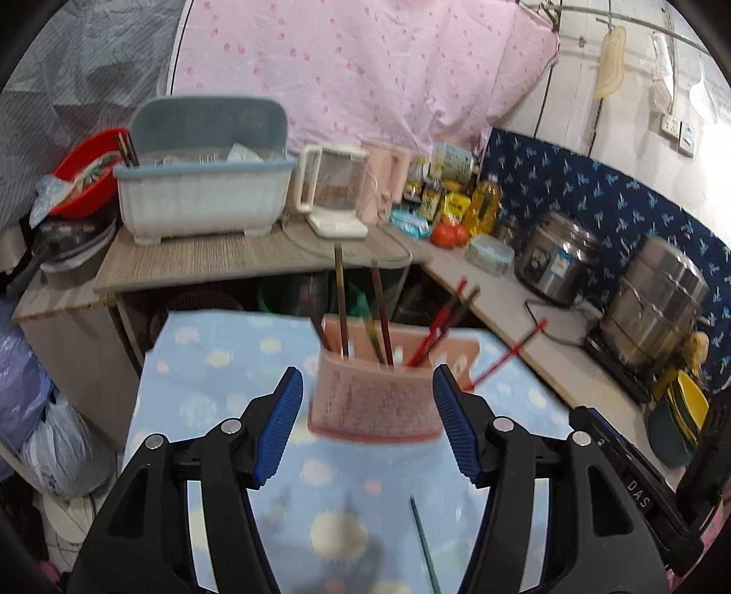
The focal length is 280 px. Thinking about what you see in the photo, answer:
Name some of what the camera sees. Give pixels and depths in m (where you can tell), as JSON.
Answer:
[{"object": "pink utensil basket", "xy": [377, 398], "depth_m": 0.279}, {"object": "clear kettle", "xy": [334, 188]}, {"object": "wooden counter", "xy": [219, 261], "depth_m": 0.489}, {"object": "blue dish rack", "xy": [201, 183], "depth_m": 0.440}, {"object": "blue spotted cloth", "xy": [219, 393], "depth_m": 0.328}]

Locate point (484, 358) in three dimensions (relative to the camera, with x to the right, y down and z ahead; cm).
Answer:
(24.0, 12.6, 52.8)

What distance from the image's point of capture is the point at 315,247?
62.3cm

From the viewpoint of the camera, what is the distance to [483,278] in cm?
77.7

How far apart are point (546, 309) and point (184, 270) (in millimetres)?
920

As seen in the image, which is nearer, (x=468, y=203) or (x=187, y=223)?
(x=187, y=223)

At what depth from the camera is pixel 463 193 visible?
1.063 metres

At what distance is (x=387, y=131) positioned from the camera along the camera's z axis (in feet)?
2.853

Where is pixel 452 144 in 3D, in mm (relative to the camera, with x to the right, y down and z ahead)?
(377, -668, 1066)

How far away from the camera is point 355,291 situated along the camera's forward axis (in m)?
0.923

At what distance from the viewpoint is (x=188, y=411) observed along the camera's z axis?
0.287 meters

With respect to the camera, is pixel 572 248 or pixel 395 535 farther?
pixel 572 248

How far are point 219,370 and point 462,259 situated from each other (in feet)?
2.457

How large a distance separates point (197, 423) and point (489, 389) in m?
0.465

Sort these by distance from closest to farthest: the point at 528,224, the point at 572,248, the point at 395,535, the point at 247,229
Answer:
the point at 395,535 → the point at 247,229 → the point at 572,248 → the point at 528,224

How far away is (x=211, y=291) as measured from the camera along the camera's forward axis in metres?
0.678

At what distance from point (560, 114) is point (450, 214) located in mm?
760

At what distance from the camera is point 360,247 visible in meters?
0.676
